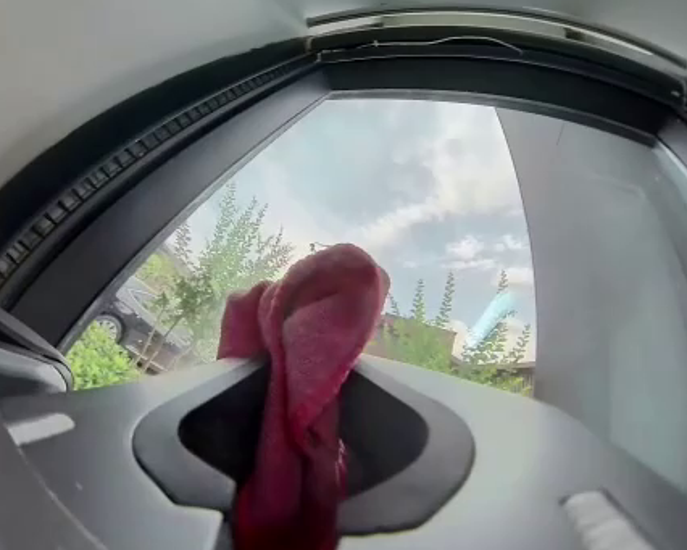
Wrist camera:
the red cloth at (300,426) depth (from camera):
80 mm
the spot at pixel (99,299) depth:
153 mm
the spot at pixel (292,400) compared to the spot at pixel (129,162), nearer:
the spot at pixel (292,400)
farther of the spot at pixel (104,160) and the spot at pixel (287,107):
the spot at pixel (287,107)
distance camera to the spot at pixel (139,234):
175 mm
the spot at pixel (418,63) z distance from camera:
291 mm
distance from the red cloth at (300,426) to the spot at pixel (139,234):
213 mm
